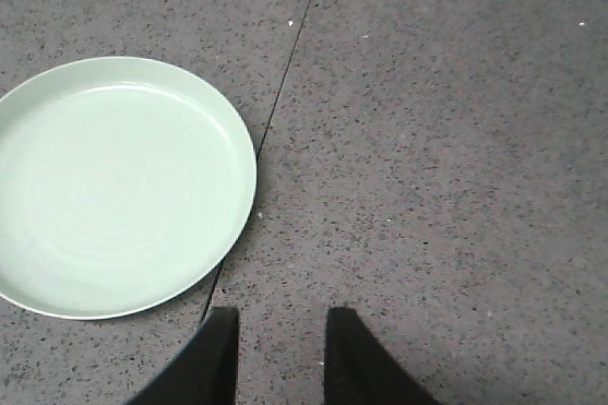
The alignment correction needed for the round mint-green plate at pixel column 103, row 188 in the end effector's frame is 12 cm to the left and 4 cm down.
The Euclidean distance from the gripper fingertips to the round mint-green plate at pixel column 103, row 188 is 27 cm.
